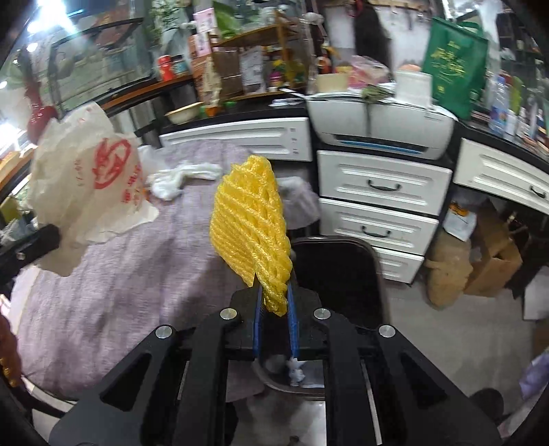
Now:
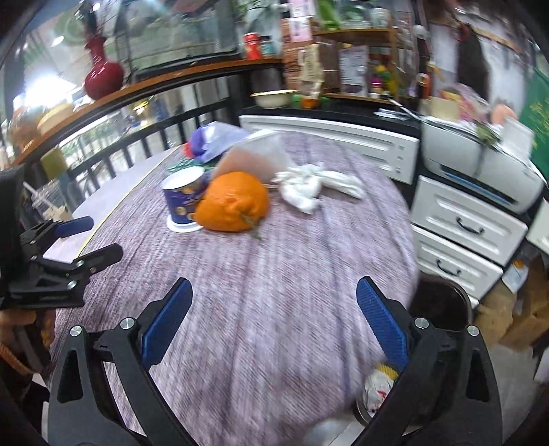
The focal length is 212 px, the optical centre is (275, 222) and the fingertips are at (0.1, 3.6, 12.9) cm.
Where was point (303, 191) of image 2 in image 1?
[166, 185]
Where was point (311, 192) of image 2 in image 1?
[173, 185]
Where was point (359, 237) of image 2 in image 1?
[200, 208]
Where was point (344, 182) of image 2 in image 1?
[196, 170]
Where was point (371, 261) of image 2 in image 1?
[201, 223]
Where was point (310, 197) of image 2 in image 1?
[172, 188]
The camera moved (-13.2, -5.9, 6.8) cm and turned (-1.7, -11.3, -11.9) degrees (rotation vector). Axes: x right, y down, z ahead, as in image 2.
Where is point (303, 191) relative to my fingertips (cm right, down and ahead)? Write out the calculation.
In image 1: (166, 185)
Lens distortion: too large to triangulate
Depth ≈ 25.9 cm
Right of the camera = (x − centre x) × depth / focal length = (303 − 275) × 25.9 / 212 = 3.4 cm
Down from the camera = (y − centre y) × depth / focal length = (191 − 222) × 25.9 / 212 = -3.8 cm
From the fingertips = (right, down, depth) − fingertips = (3.4, -3.8, 25.9) − (0.1, 3.6, 12.9) = (3.3, -7.4, 13.0) cm
Is that point where the fingertips would close? no
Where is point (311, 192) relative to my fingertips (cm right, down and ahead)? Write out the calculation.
In image 1: (173, 185)
Lens distortion: too large to triangulate
Depth ≈ 26.3 cm
Right of the camera = (x − centre x) × depth / focal length = (311 − 275) × 26.3 / 212 = 4.5 cm
Down from the camera = (y − centre y) × depth / focal length = (192 − 222) × 26.3 / 212 = -3.7 cm
From the fingertips = (right, down, depth) − fingertips = (4.5, -3.7, 26.3) − (0.1, 3.6, 12.9) = (4.4, -7.3, 13.4) cm
Is that point where the fingertips would close? no
